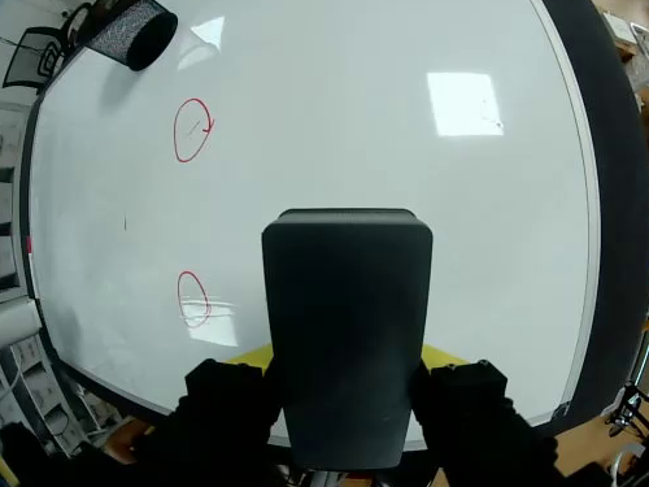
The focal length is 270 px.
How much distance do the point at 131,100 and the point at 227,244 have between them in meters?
0.216

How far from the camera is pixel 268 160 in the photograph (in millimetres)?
196

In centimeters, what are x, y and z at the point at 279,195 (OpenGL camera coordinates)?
(-3.3, 3.5, -19.7)

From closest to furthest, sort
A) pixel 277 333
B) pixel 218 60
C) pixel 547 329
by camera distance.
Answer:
pixel 277 333, pixel 547 329, pixel 218 60

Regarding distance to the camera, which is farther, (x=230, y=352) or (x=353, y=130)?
(x=230, y=352)

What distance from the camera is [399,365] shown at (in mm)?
81

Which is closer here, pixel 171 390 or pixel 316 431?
pixel 316 431

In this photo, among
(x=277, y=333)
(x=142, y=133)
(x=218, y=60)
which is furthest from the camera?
(x=142, y=133)

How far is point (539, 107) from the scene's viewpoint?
0.484ft

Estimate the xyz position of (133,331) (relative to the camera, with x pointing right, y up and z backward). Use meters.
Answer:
(-0.228, -0.103, -0.253)

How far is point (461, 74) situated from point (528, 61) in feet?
0.247

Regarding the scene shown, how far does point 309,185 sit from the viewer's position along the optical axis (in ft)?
0.629

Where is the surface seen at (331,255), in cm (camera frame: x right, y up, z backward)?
(0.2, -0.3, -7.5)

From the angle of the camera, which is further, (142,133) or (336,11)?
(142,133)

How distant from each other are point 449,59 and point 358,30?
7.6 centimetres

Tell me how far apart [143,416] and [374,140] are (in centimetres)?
45.4

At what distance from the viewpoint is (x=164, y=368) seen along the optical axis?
24.9 centimetres

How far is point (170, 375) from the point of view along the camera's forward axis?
24.8 cm

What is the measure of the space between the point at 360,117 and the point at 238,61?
0.405 feet

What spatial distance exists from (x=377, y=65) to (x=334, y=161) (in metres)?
0.084

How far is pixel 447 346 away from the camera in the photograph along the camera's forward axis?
0.607 feet

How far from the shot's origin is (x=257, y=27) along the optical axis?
0.185 metres

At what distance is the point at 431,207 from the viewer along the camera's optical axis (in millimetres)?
177
